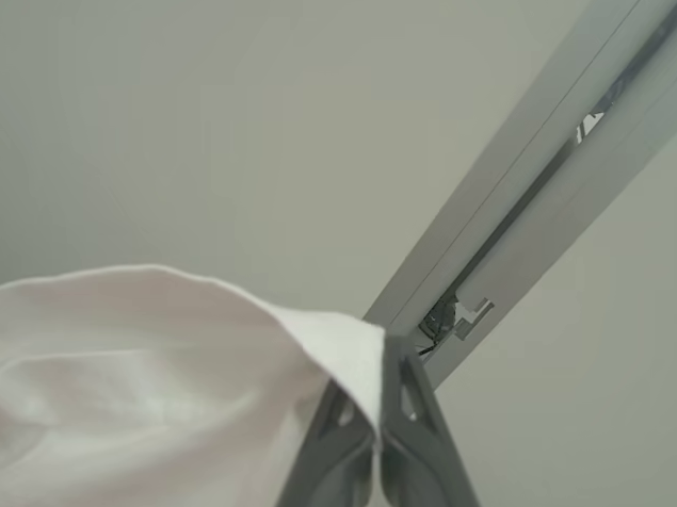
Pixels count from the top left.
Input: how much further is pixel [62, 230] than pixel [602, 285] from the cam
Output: ~10.2 cm
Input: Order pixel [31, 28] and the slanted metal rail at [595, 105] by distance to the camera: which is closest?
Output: The slanted metal rail at [595, 105]
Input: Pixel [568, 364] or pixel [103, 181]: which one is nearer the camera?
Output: Pixel [568, 364]
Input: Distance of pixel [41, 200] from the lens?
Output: ~43.4 cm
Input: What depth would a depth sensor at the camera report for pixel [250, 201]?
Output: ~40.9 cm
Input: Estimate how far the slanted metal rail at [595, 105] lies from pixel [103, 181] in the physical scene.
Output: ~35.9 cm
